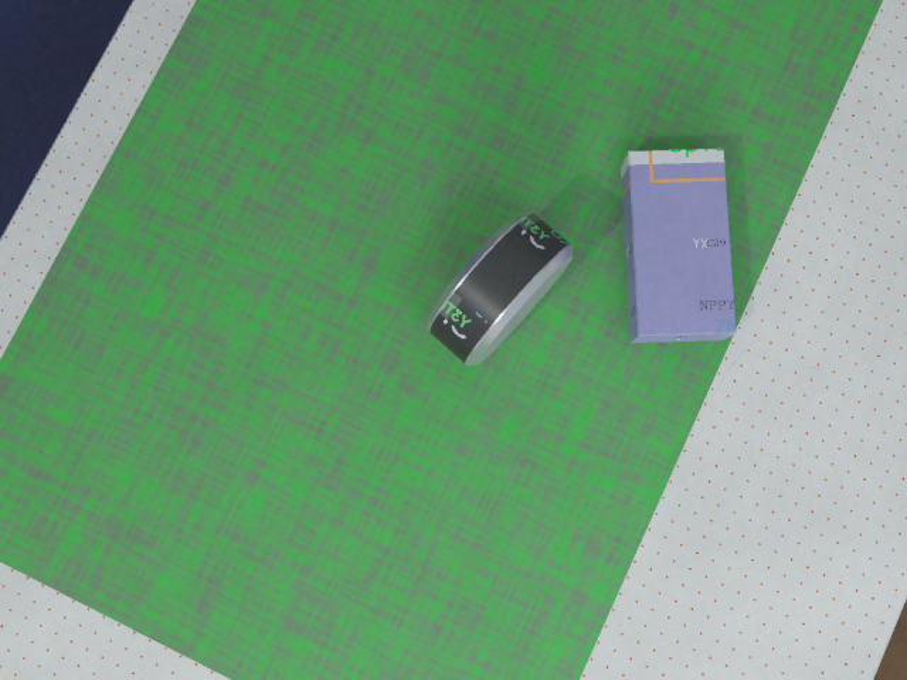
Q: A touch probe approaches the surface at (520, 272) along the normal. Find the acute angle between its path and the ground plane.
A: Approximately 82°
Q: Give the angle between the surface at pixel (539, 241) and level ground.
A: Approximately 39°
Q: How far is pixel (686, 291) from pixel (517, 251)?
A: Approximately 11.0cm
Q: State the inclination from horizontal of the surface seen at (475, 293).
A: Approximately 23°
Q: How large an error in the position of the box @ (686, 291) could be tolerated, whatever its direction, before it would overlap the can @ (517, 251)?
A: Approximately 3.7cm
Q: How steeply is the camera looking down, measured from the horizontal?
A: Approximately 82°
